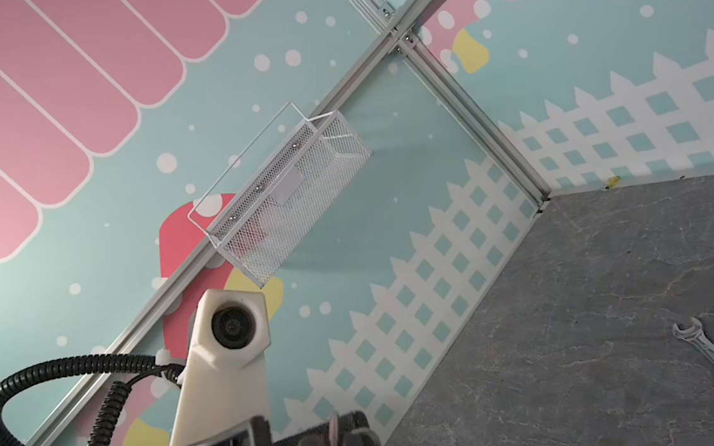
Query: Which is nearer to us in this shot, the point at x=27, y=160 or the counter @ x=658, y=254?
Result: The counter @ x=658, y=254
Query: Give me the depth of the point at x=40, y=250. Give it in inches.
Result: 24.6in
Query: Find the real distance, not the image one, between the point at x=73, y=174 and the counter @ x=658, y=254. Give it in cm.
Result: 82.7cm
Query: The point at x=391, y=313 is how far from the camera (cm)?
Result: 79.6cm
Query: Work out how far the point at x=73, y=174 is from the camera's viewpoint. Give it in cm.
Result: 64.3cm
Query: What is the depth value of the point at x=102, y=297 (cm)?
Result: 64.7cm
